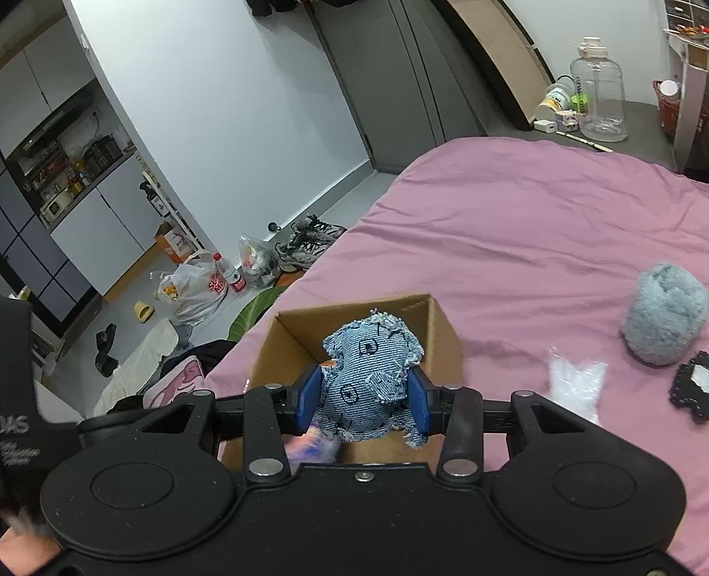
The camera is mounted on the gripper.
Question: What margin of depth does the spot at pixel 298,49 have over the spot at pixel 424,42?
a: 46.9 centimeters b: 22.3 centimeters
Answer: b

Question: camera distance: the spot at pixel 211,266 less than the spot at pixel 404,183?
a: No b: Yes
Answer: a

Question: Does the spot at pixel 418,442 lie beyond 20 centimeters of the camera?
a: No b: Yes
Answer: a

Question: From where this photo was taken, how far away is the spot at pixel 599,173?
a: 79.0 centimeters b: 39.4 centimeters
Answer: b

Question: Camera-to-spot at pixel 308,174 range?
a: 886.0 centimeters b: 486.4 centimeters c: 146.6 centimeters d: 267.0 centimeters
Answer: c

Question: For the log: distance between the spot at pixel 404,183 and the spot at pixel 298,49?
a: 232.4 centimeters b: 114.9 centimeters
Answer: b

